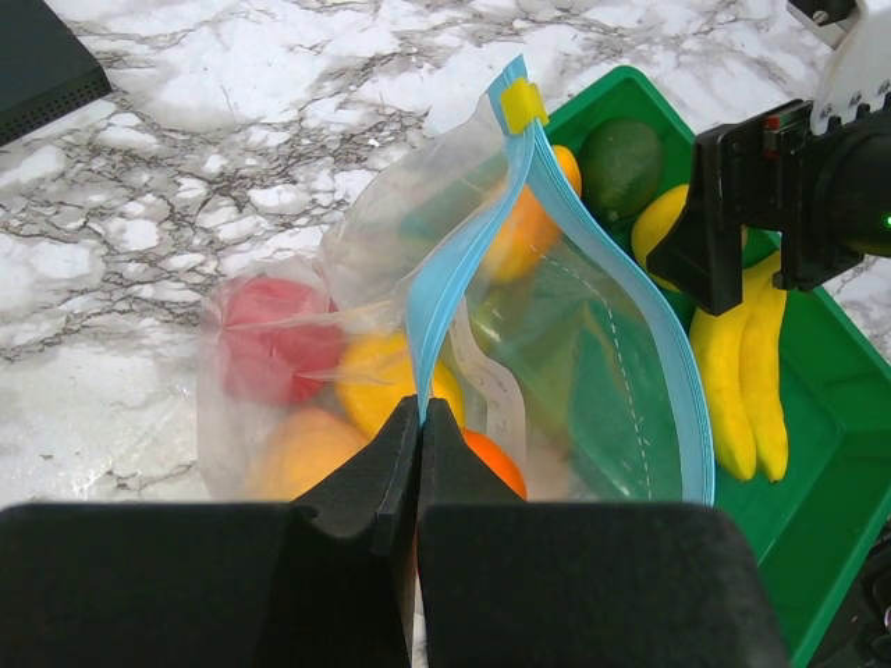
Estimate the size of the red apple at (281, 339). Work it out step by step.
Actual size: about 7.5 cm
Opposite edges: (279, 404), (284, 280)
Size in the image = sqrt((284 - 279)^2 + (404 - 280)^2) = 124 px
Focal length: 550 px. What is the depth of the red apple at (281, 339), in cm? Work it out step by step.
Distance from the camera = focal length * actual size / size in the image = 550 * 7.5 / 124 = 33.3 cm
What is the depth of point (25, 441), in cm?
29.8
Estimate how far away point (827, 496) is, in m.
0.42
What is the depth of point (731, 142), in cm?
25.9
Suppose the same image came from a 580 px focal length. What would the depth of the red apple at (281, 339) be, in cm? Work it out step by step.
Distance from the camera = focal length * actual size / size in the image = 580 * 7.5 / 124 = 35.1 cm
